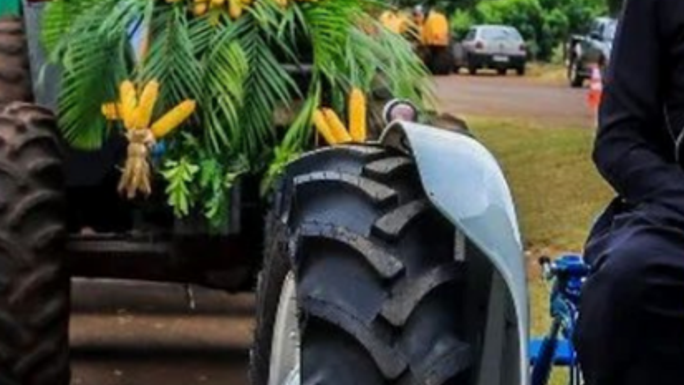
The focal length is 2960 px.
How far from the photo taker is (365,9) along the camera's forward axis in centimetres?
1337

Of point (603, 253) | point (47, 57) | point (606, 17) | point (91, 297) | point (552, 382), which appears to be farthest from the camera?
point (606, 17)

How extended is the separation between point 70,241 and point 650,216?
22.4 feet

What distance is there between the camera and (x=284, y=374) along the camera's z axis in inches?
313

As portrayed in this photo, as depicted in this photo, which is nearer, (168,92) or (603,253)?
(603,253)

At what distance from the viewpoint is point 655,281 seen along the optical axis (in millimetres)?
6608

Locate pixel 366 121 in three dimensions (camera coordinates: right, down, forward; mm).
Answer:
(110, -312, 13098)

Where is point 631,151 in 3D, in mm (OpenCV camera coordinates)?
(692, -97, 7039)

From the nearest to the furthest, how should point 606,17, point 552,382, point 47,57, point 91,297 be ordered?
point 552,382 → point 47,57 → point 91,297 → point 606,17

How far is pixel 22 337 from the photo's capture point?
13.1 m

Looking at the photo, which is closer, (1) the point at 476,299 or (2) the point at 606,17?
(1) the point at 476,299

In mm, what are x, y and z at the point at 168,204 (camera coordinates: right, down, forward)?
(-790, 56, 13493)

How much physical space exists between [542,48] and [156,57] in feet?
214

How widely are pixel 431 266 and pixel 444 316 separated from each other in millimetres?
170

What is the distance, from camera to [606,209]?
741cm

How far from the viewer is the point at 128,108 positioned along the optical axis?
513 inches

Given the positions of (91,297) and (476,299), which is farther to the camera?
(91,297)

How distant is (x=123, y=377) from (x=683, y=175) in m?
7.84

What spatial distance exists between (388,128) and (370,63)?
16.5 feet

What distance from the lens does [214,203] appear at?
13.0 metres

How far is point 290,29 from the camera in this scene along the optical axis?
1322 centimetres

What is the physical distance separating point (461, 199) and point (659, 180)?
0.52m

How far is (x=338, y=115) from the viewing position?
13.0 metres
